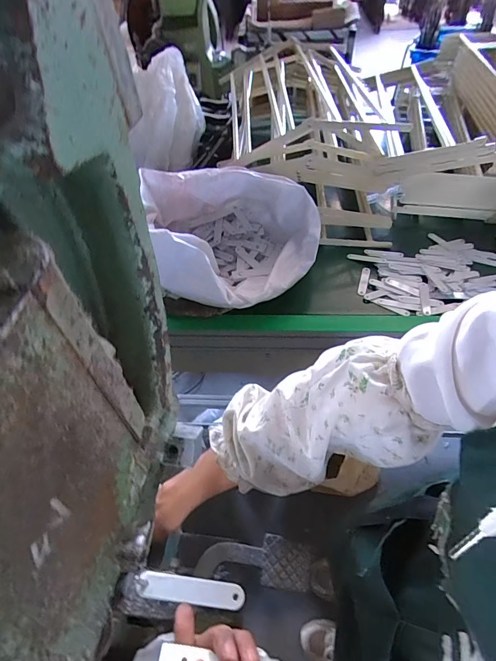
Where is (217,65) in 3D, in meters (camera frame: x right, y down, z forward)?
(-0.150, -1.300, 1.780)

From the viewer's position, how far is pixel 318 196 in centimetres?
98.0

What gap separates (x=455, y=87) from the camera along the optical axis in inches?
45.65

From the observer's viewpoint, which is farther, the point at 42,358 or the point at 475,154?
the point at 475,154

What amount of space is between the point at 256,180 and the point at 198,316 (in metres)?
0.30

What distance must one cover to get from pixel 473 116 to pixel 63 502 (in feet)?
4.71

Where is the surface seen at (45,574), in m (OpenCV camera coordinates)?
(-0.060, 0.072, 0.107)

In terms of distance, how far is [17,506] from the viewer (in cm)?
9.4

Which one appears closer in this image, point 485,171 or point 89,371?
point 89,371

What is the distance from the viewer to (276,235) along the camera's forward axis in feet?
2.82

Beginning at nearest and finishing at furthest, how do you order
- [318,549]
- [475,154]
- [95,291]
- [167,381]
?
[95,291] → [167,381] → [475,154] → [318,549]

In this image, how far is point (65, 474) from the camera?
114mm

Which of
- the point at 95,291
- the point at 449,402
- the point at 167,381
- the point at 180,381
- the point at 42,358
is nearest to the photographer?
the point at 42,358

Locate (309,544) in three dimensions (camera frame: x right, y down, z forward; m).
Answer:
(0.192, 0.669, 1.134)

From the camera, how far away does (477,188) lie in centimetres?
83.9

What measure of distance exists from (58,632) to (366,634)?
40.0 cm

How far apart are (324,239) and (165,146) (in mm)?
497

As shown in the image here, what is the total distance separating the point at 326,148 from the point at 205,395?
980 mm

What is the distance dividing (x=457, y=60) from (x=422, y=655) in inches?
57.51

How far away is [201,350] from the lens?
805 millimetres

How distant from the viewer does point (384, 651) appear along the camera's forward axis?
35.1 cm

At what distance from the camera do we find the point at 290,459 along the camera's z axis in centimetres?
35.3

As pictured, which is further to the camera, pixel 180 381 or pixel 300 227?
pixel 180 381
